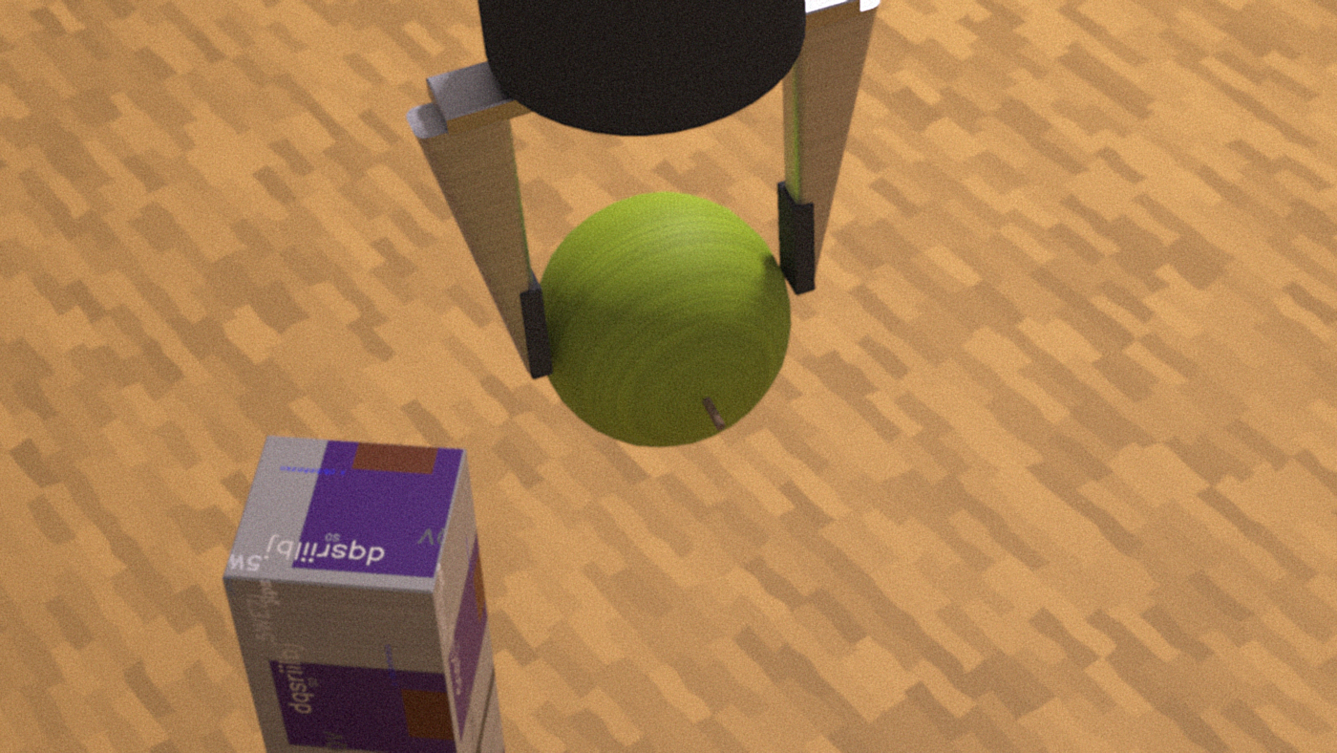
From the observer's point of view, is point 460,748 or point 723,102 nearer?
point 723,102

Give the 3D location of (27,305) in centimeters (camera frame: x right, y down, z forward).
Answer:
(-31.2, -3.5, 114.1)

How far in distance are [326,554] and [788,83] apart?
27.6 cm

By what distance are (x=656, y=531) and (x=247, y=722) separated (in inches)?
7.68

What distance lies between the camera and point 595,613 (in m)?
1.001

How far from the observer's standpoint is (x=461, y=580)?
81.8 centimetres

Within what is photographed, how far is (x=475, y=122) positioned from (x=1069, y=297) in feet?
2.064

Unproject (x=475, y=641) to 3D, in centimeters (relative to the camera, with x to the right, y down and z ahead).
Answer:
(-7.0, 9.7, 85.4)

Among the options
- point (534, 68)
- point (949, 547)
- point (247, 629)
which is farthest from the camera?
point (949, 547)

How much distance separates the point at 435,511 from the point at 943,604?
0.291m

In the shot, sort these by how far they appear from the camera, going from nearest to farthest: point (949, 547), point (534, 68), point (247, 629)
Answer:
1. point (534, 68)
2. point (247, 629)
3. point (949, 547)

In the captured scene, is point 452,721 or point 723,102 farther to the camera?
point 452,721

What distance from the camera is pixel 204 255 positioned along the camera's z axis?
1163 mm

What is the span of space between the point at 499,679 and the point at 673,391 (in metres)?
0.395

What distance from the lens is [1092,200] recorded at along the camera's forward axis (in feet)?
3.857

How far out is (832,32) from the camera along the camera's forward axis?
0.571 metres

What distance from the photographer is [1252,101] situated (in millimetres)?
1226

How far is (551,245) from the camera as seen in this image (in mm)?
1162

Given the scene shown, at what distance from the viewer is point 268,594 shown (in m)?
0.777

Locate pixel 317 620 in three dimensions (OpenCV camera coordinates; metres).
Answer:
(-0.117, 0.082, 0.784)

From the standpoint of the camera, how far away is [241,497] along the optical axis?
3.449 ft

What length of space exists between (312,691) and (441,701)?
0.149 feet

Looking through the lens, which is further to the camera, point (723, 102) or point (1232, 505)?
point (1232, 505)
